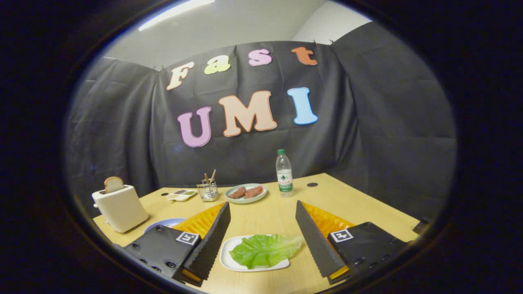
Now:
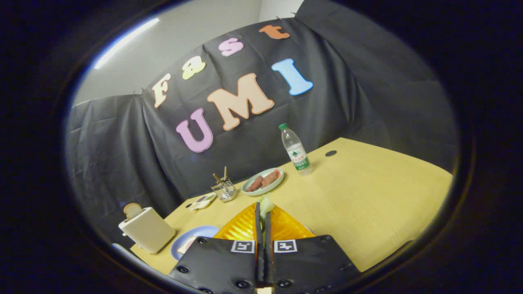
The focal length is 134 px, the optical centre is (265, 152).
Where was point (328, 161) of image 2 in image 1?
[308, 190]
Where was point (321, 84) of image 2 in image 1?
[325, 120]
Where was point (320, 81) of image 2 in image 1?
[326, 117]
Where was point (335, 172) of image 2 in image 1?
[311, 201]
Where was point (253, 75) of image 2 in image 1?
[268, 93]
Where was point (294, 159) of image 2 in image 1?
[281, 182]
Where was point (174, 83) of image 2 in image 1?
[194, 74]
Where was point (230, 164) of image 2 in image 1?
[217, 168]
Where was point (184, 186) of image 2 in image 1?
[164, 173]
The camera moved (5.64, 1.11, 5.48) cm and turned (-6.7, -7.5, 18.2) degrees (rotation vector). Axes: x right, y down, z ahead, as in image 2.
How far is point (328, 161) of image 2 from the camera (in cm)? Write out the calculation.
Match in image 1: (308, 190)
Lens distortion: too large to triangulate
Estimated depth ≈ 55.0 cm
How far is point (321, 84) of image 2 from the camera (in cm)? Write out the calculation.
Match in image 1: (325, 120)
Lens distortion: too large to triangulate
Estimated depth ≈ 70.6 cm
